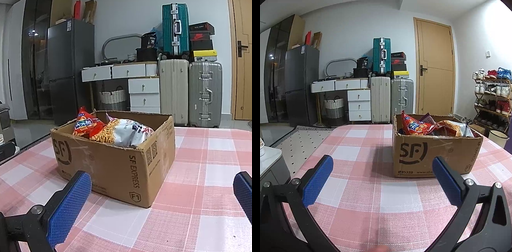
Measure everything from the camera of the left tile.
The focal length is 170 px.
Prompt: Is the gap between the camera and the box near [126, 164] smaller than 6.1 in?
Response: no

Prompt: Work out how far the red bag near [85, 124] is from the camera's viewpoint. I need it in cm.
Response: approx. 32.6 cm

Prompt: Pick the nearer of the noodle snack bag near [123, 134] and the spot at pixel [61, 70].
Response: the noodle snack bag near [123, 134]

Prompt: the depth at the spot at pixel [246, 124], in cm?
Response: approx. 179.0 cm

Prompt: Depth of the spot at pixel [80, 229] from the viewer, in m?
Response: approx. 0.205 m

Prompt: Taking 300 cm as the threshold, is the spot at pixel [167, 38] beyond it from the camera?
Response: no

